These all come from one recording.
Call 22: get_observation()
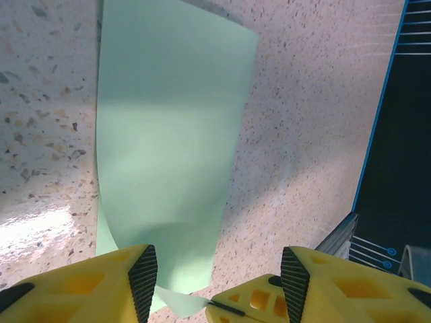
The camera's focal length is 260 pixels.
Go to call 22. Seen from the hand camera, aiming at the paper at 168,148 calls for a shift up.
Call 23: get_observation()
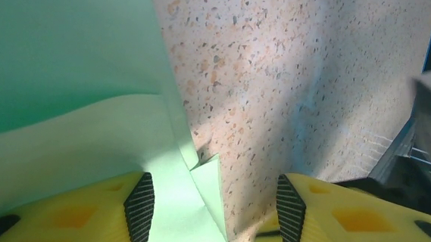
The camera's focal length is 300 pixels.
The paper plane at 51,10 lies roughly 2.7 in from the fingertips.
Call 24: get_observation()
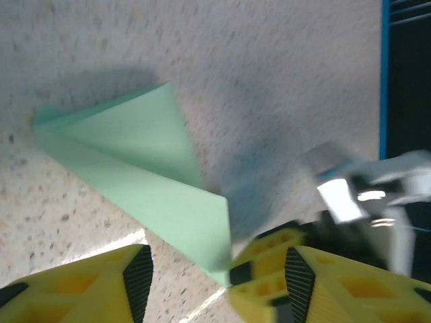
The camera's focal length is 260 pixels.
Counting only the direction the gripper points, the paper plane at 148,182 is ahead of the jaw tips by 3.2 in.
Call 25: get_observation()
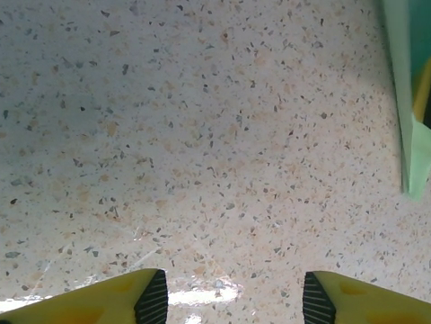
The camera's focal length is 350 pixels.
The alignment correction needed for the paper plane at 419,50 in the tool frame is 4.3 in right and 1.4 in up.
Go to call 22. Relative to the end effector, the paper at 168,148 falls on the left.
